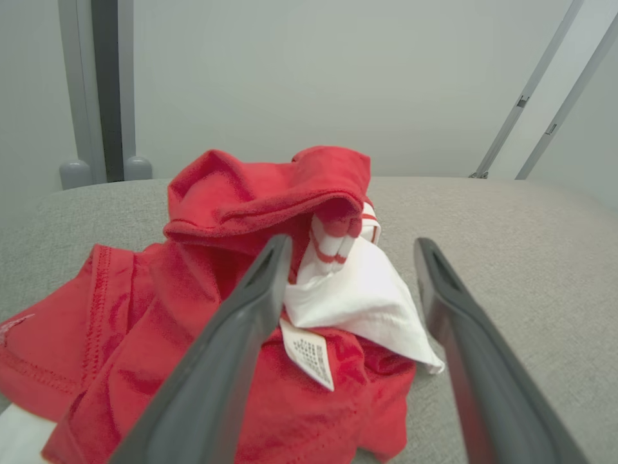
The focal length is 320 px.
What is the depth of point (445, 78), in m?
0.800
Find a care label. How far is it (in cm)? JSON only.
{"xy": [309, 354], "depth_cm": 13.5}
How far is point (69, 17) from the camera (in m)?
0.368
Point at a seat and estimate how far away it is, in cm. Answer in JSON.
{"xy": [557, 270], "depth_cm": 34.8}
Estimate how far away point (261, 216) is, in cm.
13.0
